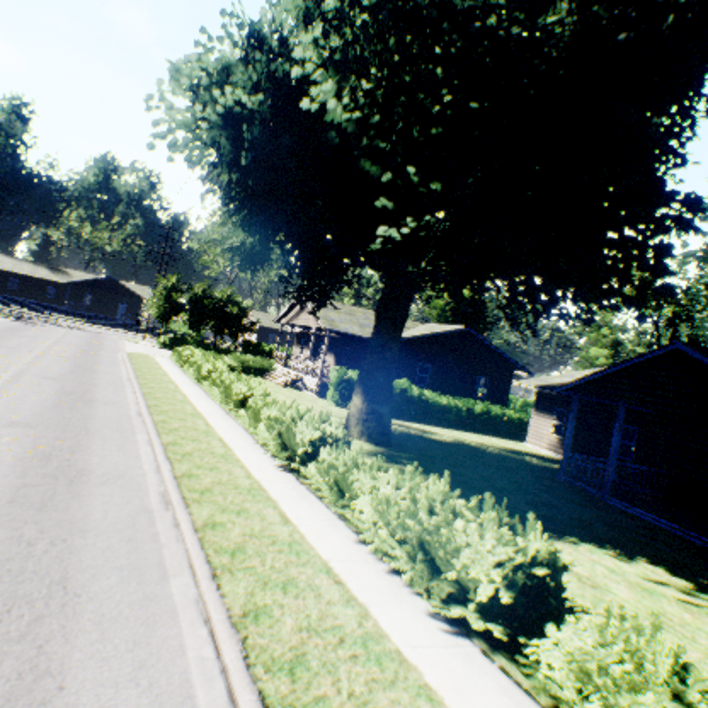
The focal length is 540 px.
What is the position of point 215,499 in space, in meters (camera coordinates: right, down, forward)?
(-2.65, 2.71, 10.22)

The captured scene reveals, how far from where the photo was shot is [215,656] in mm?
5735

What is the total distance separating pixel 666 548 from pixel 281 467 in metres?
10.4

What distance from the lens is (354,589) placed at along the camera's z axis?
26.0ft

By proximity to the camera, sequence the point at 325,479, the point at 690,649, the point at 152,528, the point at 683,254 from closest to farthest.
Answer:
the point at 152,528 < the point at 690,649 < the point at 325,479 < the point at 683,254

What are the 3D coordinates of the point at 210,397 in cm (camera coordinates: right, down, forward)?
(-641, 186, 2359)

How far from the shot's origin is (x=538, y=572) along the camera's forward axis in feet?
24.7

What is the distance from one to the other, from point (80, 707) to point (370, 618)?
363 cm

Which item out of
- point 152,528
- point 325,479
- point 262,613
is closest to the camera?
point 262,613

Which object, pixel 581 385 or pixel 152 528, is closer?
pixel 152 528

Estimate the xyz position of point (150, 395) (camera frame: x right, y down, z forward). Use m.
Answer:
(-7.86, 1.56, 20.31)

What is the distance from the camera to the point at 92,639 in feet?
17.8

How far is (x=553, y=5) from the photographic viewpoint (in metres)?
13.0

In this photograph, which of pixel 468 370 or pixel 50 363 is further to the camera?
pixel 468 370

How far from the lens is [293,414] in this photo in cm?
1596

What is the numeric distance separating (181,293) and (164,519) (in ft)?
150

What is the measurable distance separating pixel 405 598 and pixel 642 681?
9.86ft

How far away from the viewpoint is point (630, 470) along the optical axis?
79.9 feet

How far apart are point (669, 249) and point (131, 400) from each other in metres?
16.7

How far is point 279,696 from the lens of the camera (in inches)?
205

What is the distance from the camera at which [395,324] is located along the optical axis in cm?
2209

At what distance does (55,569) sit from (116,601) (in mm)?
998
